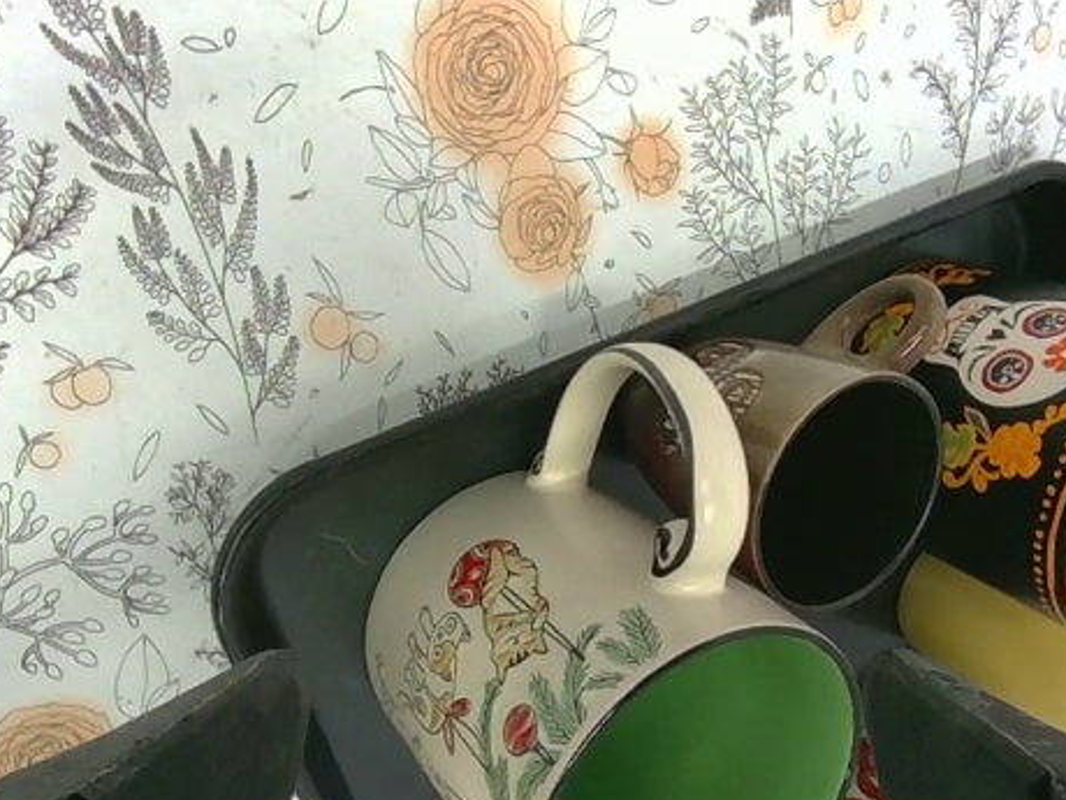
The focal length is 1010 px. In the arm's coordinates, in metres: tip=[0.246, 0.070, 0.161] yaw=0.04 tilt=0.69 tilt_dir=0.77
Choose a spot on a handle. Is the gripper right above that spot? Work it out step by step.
Handle: pixel (698, 541)
Where the gripper would land: (286, 411)
Offset right in the picture: about 0.066 m
Offset up in the picture: about -0.018 m
Picture right, in the arm's axes = (cos(yaw), sin(yaw)) = (cos(0.04), sin(0.04)) = (0.999, 0.040)
Picture up, in the arm's axes = (-sin(yaw), cos(yaw)) = (-0.040, 0.999)
Move = offset right * picture right + offset up * picture up = 0.066 * (0.999, 0.040) + (-0.018) * (-0.040, 0.999) = (0.067, -0.015) m
Target = tip + move = (0.246, 0.070) + (0.067, -0.015) = (0.313, 0.055) m
Distance to move = sqrt(0.067^2 + (-0.015)^2) = 0.069 m
Lined up (within 0.02 m)? 0.069 >= 0.02, so no
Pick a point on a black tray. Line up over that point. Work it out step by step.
Black tray: pixel (309, 546)
Where the gripper would land: (286, 411)
Offset right in the picture: about 0.001 m
Offset up in the picture: about -0.040 m
Picture right, in the arm's axes = (cos(yaw), sin(yaw)) = (cos(0.04), sin(0.04)) = (0.999, 0.040)
Picture up, in the arm's axes = (-sin(yaw), cos(yaw)) = (-0.040, 0.999)
Move = offset right * picture right + offset up * picture up = 0.001 * (0.999, 0.040) + (-0.040) * (-0.040, 0.999) = (0.003, -0.040) m
Target = tip + move = (0.246, 0.070) + (0.003, -0.040) = (0.249, 0.030) m
Distance to move = sqrt(0.003^2 + (-0.040)^2) = 0.040 m
Lined up before the move (within 0.02 m)? 0.040 >= 0.02, so no
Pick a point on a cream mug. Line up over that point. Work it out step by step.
Cream mug: pixel (617, 692)
Where the gripper would land: (286, 411)
Offset right in the picture: about 0.037 m
Offset up in the picture: about -0.043 m
Picture right, in the arm's axes = (cos(yaw), sin(yaw)) = (cos(0.04), sin(0.04)) = (0.999, 0.040)
Picture up, in the arm's axes = (-sin(yaw), cos(yaw)) = (-0.040, 0.999)
Move = offset right * picture right + offset up * picture up = 0.037 * (0.999, 0.040) + (-0.043) * (-0.040, 0.999) = (0.039, -0.041) m
Target = tip + move = (0.246, 0.070) + (0.039, -0.041) = (0.285, 0.029) m
Distance to move = sqrt(0.039^2 + (-0.041)^2) = 0.057 m
Lined up before the move (within 0.02 m)? 0.057 >= 0.02, so no
